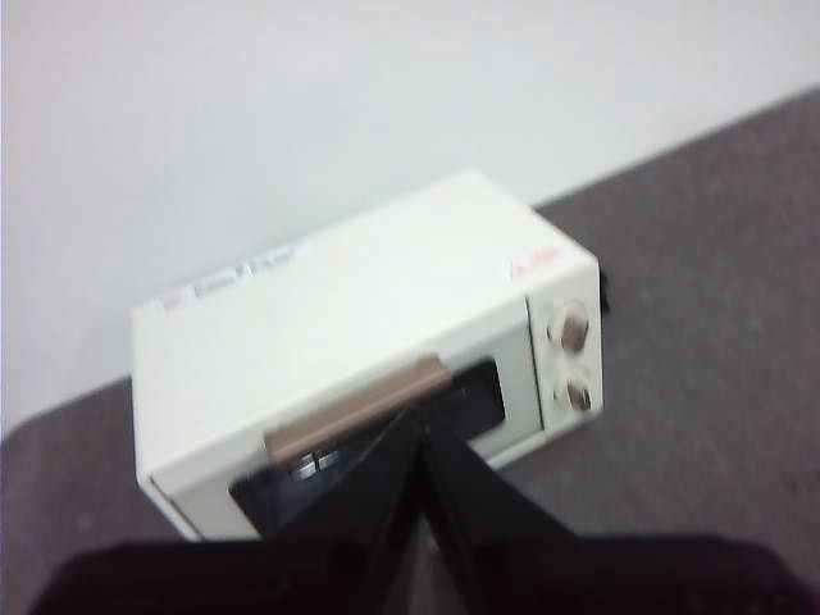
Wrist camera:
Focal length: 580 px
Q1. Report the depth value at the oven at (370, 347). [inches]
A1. 16.7

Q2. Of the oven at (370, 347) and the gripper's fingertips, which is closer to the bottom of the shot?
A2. the gripper's fingertips

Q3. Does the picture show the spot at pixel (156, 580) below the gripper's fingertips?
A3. yes

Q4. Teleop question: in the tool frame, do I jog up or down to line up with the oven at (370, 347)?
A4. down

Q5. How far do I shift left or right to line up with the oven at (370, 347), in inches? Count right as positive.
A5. -1.4

